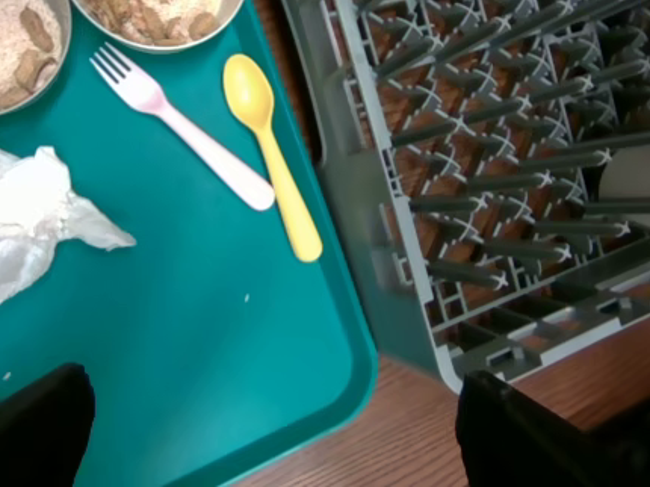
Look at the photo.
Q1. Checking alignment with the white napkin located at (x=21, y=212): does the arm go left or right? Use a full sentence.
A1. Relative to my fingers, the white napkin located at (x=21, y=212) is on my left.

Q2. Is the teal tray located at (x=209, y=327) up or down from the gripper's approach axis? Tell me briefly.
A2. Shift down.

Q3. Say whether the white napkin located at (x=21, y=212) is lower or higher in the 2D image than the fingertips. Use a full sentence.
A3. In the 2D image, the white napkin located at (x=21, y=212) appears higher than the fingertips.

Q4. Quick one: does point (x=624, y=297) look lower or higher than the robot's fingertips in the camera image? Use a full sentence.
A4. In the camera image, point (x=624, y=297) appears higher than the robot's fingertips.

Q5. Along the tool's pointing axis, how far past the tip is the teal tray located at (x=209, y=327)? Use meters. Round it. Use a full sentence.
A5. The forward offset of the teal tray located at (x=209, y=327) from the gripper's fingertips along the approach axis is 0.22 m.

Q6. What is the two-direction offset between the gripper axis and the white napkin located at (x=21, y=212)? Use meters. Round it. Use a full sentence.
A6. It's 0.16 m left and 0.06 m down in the gripper's frame.

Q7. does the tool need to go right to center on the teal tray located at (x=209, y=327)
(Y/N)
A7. N

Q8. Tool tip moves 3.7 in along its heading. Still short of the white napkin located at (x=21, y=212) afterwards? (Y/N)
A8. Y

